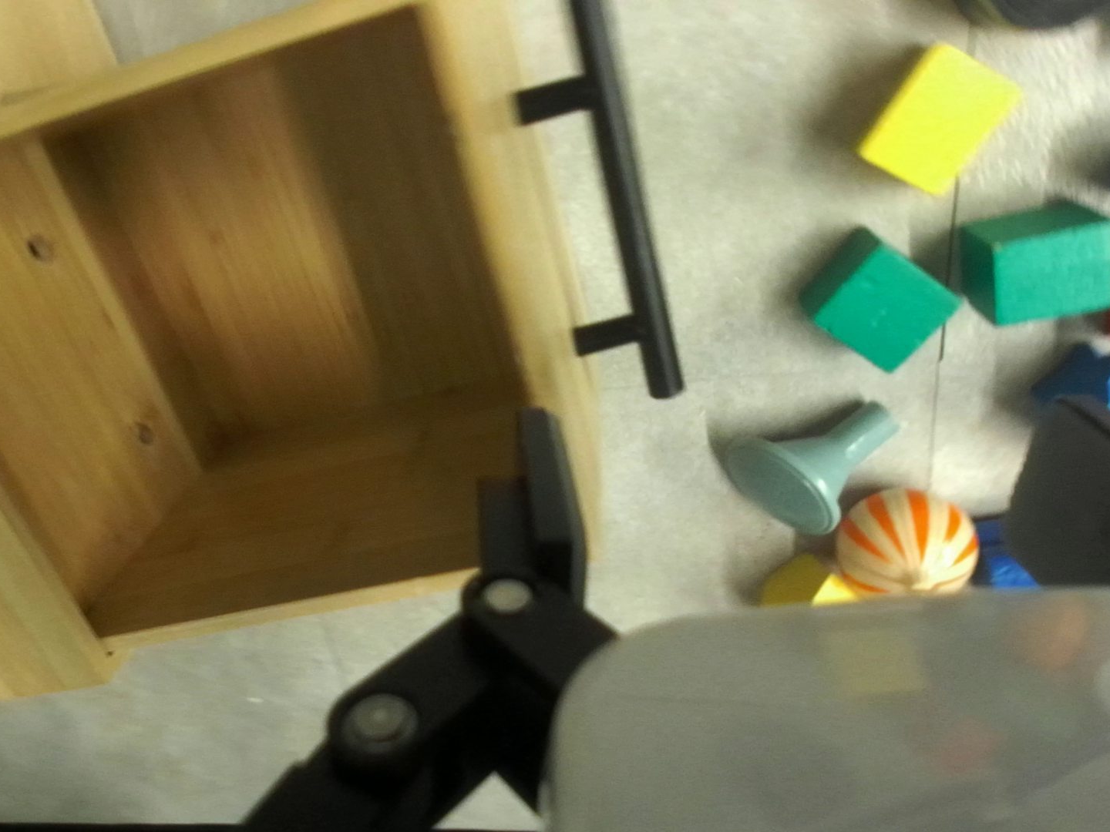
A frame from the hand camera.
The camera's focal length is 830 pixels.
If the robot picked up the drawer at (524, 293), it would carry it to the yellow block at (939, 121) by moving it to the right in the frame.
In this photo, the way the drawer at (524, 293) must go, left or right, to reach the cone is right.
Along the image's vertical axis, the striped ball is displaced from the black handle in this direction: down.
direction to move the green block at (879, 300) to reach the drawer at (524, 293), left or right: left
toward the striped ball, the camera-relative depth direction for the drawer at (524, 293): farther
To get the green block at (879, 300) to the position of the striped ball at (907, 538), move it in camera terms 27mm to the right, 93mm down and 33mm forward.
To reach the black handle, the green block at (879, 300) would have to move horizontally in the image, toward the left.
